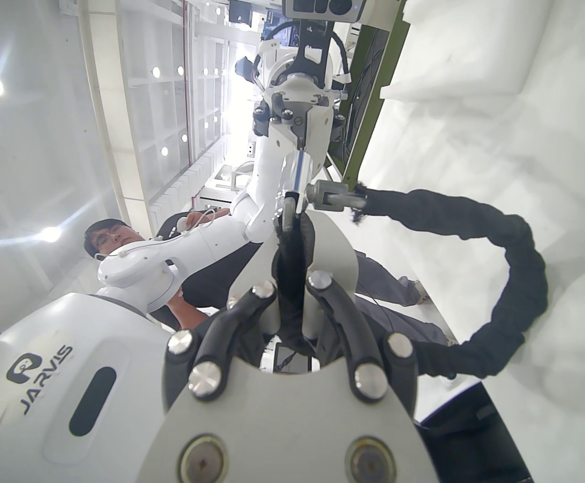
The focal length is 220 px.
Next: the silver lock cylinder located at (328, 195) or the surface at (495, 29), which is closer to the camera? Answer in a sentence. Comparing how far the silver lock cylinder located at (328, 195) and the surface at (495, 29) are from the camera, the nearer is the silver lock cylinder located at (328, 195).
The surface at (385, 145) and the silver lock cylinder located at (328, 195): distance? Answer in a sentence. The vector from the surface at (385, 145) to the silver lock cylinder located at (328, 195) has a length of 42.0 cm.
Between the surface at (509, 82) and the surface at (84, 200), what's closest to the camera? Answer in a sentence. Of the surface at (84, 200) and the surface at (509, 82), the one nearer the lens is the surface at (509, 82).
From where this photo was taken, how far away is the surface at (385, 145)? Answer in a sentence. Relative to the camera, the surface at (385, 145) sits at a depth of 46.3 cm.
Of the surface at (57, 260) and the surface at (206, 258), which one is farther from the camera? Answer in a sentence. Comparing the surface at (57, 260) and the surface at (206, 258), the more distant object is the surface at (57, 260).
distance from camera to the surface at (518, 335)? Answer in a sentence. The surface at (518, 335) lies at roughly 16.9 cm from the camera.
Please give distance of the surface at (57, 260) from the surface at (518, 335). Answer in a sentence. The actual distance between the surface at (57, 260) and the surface at (518, 335) is close to 574.5 cm.
